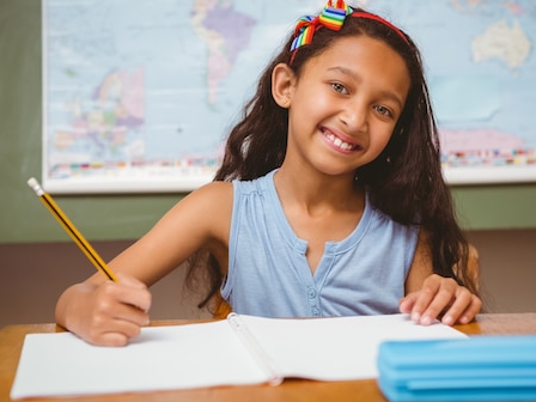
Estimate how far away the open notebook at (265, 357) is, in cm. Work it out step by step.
Edge pixels: (18, 360), (463, 337)
Real span ≈ 38.8 cm
Apparent span = √((463 − 18)² + (360 − 337)²) = 446 px
Focal length ≈ 700 px
Distance = focal length × real span / apparent span = 700 × 38.8 / 446 = 60.9 cm
